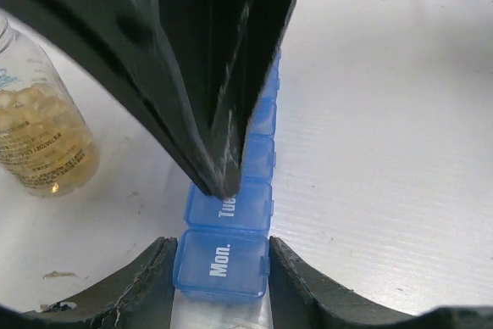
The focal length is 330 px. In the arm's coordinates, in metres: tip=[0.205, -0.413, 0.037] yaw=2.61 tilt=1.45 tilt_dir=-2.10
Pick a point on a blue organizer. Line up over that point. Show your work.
Blue organizer: at (220, 266)
Spot straight below the gripper: (222, 246)
Error right in the image ≈ 0.000 m
Error up in the image ≈ -0.013 m
Image right, in the arm's axes = (cos(yaw), sin(yaw)) = (cos(2.61), sin(2.61)) = (-0.862, 0.507)
Image up, in the arm's axes = (-sin(yaw), cos(yaw)) = (-0.507, -0.862)
Move = error right × image right + error up × image up = 0.000 × (-0.862, 0.507) + (-0.013) × (-0.507, -0.862) = (0.007, 0.011) m
Target = tip + move = (0.205, -0.413) + (0.007, 0.011) = (0.212, -0.402) m
Distance to move = √(0.007² + 0.011²) = 0.013 m
Already lined up (within 0.02 m)? 0.013 < 0.02, so yes
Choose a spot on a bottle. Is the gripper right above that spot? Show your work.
Bottle: at (12, 103)
Spot straight below the gripper: (222, 246)
Error right in the image ≈ -0.087 m
Error up in the image ≈ 0.045 m
Image right, in the arm's axes = (cos(yaw), sin(yaw)) = (cos(2.61), sin(2.61)) = (-0.862, 0.507)
Image up, in the arm's axes = (-sin(yaw), cos(yaw)) = (-0.507, -0.862)
Move = error right × image right + error up × image up = -0.087 × (-0.862, 0.507) + 0.045 × (-0.507, -0.862) = (0.052, -0.083) m
Target = tip + move = (0.205, -0.413) + (0.052, -0.083) = (0.257, -0.496) m
Distance to move = √(0.052² + (-0.083)²) = 0.098 m
Lined up (within 0.02 m)? 0.098 ≥ 0.02, so no
